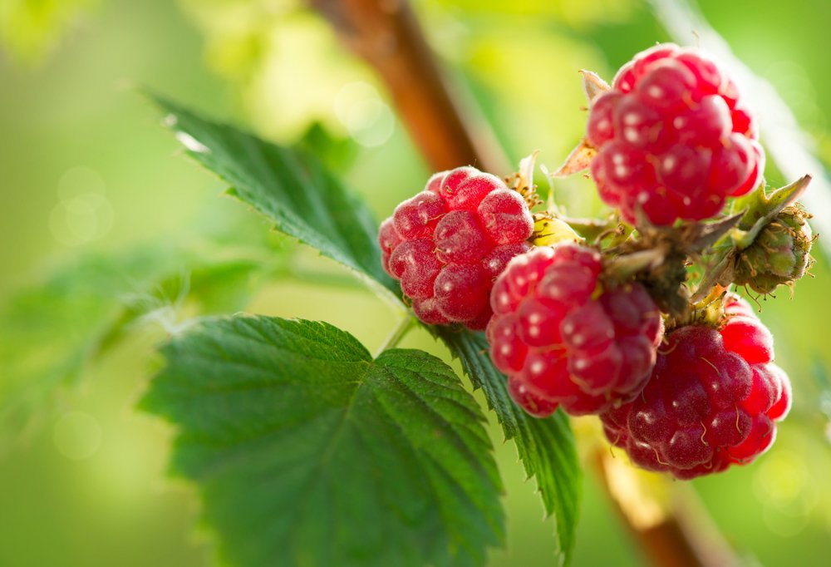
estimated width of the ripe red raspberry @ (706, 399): 18 millimeters
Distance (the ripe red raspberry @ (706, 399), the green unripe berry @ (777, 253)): 16 millimeters
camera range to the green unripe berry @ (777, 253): 109 millimeters
